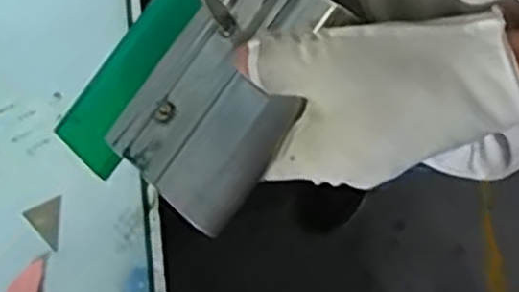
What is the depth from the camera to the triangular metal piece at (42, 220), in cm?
70.5
